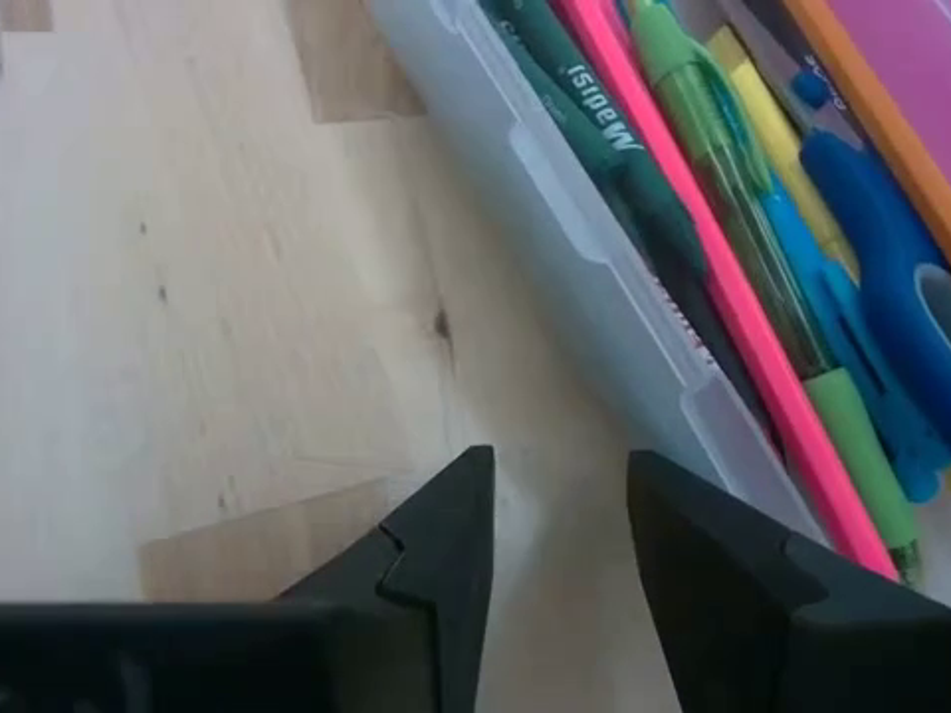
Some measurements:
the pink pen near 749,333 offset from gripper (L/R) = Right 2.9 cm
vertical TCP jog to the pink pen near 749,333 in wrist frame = Up 2.4 cm
